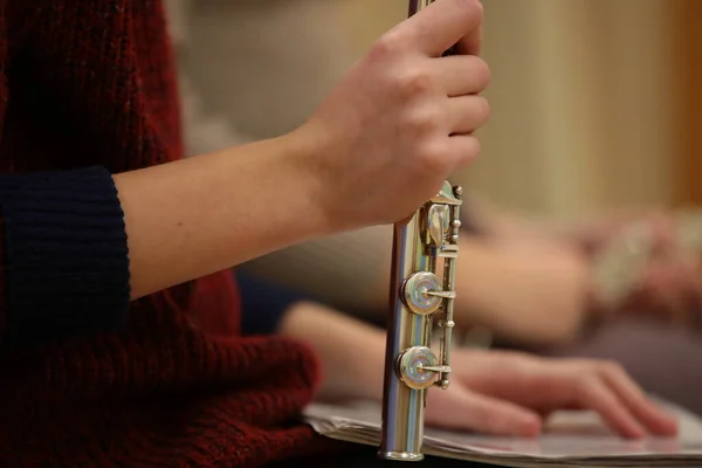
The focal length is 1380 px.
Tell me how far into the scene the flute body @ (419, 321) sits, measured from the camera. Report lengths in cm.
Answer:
around 69.2 centimetres
